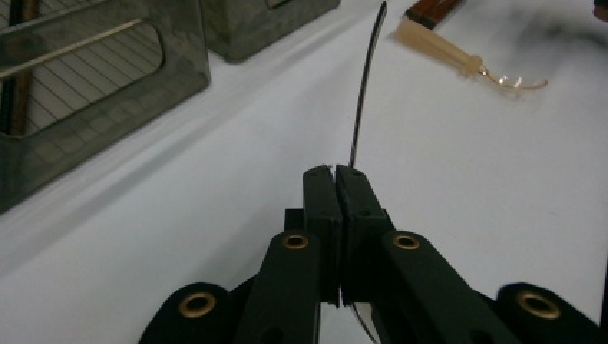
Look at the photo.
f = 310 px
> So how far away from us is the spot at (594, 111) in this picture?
258 millimetres
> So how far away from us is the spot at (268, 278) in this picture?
60 millimetres
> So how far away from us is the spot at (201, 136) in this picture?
195 millimetres
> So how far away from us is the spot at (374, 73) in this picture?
253 millimetres
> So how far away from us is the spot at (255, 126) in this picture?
205 millimetres
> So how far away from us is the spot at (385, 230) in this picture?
81 millimetres
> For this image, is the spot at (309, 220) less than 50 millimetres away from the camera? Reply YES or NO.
NO
